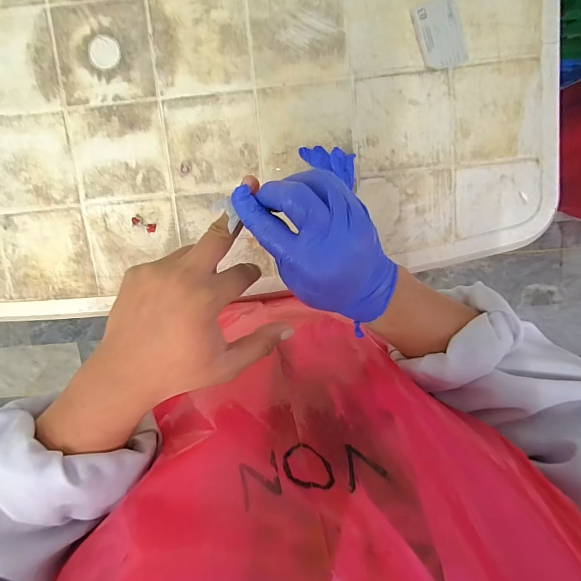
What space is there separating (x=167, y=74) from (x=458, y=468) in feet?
2.262

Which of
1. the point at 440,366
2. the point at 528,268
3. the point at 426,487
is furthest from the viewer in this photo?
the point at 528,268

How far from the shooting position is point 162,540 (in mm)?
206

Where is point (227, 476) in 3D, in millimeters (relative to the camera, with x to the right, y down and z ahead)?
(-38, 109, 228)

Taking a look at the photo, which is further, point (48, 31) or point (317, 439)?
point (48, 31)

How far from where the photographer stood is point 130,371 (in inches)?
9.72

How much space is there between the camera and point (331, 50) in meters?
0.613

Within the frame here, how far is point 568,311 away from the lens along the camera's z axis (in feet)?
4.737

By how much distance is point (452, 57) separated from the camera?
617 mm

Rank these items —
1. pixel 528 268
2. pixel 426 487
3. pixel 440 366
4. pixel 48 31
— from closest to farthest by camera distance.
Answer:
pixel 426 487 → pixel 440 366 → pixel 48 31 → pixel 528 268

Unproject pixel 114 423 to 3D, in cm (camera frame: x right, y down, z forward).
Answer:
(-11.7, 8.7, 24.9)

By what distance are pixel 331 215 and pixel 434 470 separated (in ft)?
0.543

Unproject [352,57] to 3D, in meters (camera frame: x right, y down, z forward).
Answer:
(0.106, -0.403, 0.617)

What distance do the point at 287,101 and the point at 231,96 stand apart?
0.100m

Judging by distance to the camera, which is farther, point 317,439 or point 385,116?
point 385,116

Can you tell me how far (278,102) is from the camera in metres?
0.630

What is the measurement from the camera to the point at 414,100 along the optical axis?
635mm

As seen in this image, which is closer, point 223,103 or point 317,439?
point 317,439

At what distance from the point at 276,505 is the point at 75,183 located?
0.663 m

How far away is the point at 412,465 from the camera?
238 mm

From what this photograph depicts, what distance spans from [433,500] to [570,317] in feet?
5.111

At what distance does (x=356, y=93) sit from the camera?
632 millimetres

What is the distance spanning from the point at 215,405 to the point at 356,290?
135 mm
